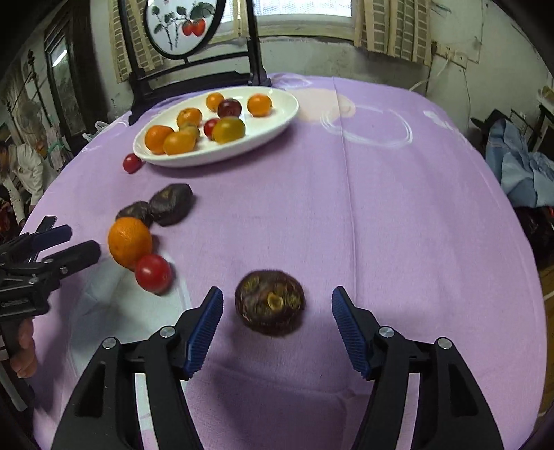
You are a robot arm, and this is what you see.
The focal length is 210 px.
What's the length of the vector from the dark brown fruit located at [270, 303] to the point at [304, 273], in centimeters?
4.0 centimeters

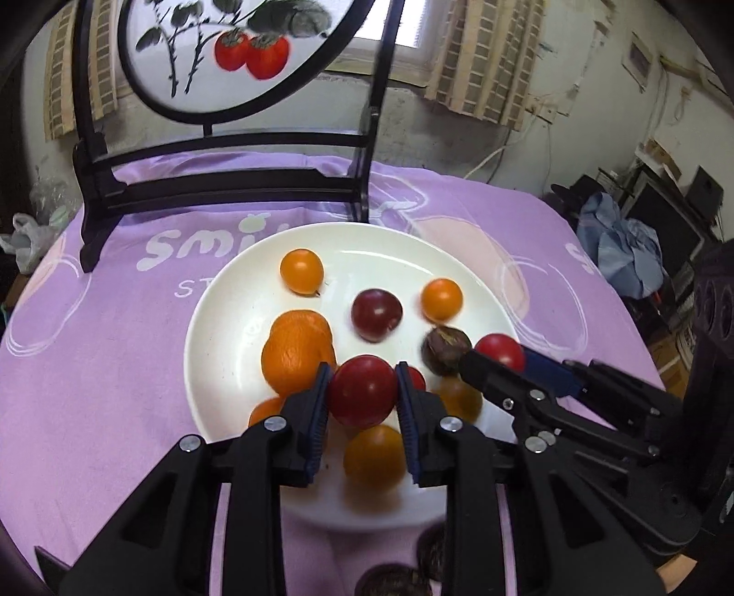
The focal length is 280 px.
What's the length of the vector from the red tomato located at [361, 390] to the point at [156, 284], in centimeters?
23.5 centimeters

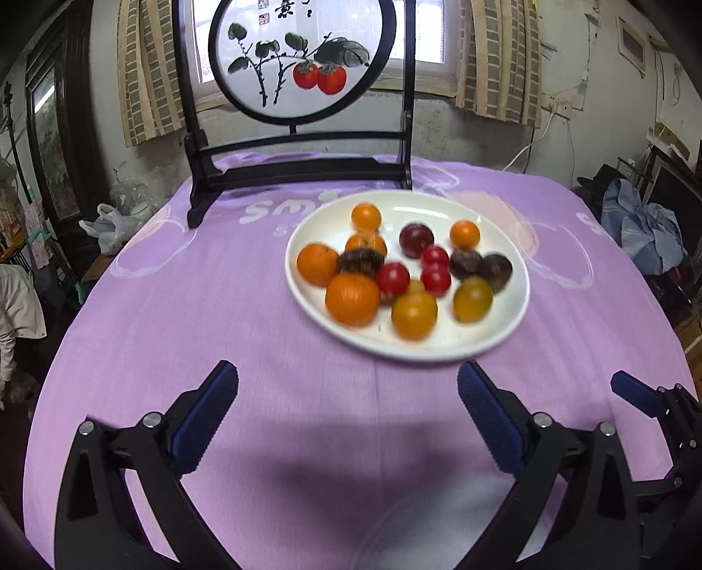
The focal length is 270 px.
What's the length of the vector from the point at [178, 317] to the fruit plate located at [504, 323], in centimeters?
32.0 centimeters

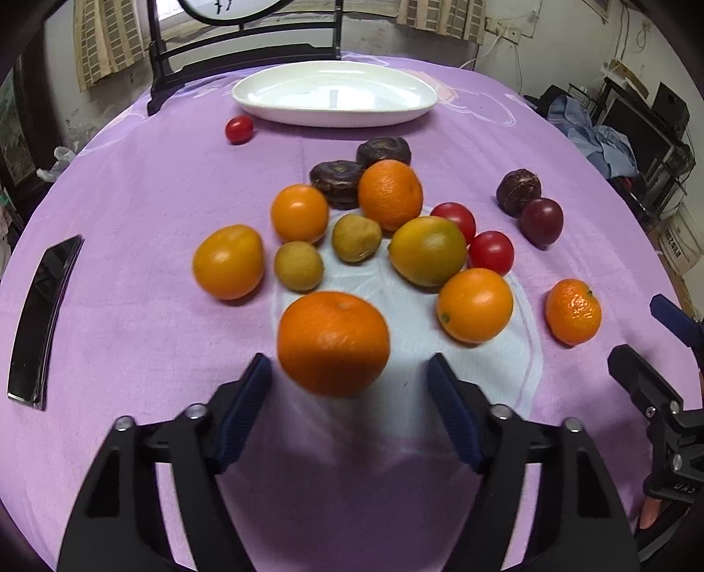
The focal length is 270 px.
What's the length of the vector from the purple tablecloth located at [132, 308] to the white oval plate located at [335, 95], in centimeters?
33.6 centimeters

